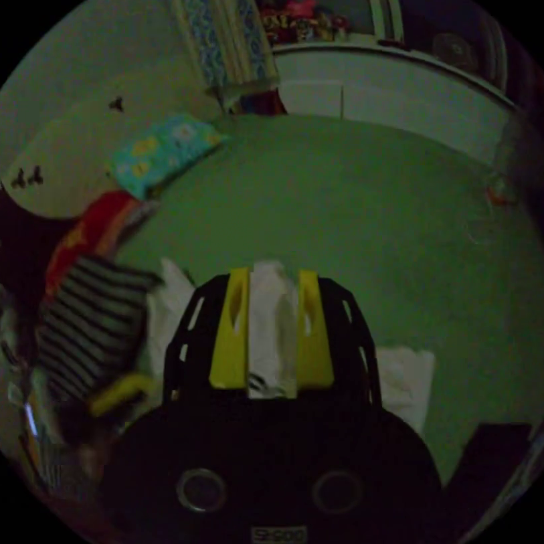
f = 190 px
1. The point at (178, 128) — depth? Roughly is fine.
About 74 cm.
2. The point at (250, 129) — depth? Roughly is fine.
About 91 cm.
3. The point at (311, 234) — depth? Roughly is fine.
About 44 cm.
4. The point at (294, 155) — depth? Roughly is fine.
About 66 cm.
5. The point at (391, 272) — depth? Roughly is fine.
About 35 cm.
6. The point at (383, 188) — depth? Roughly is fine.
About 49 cm.
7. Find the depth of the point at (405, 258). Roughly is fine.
About 36 cm.
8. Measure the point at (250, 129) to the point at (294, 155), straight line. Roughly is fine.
About 49 cm.
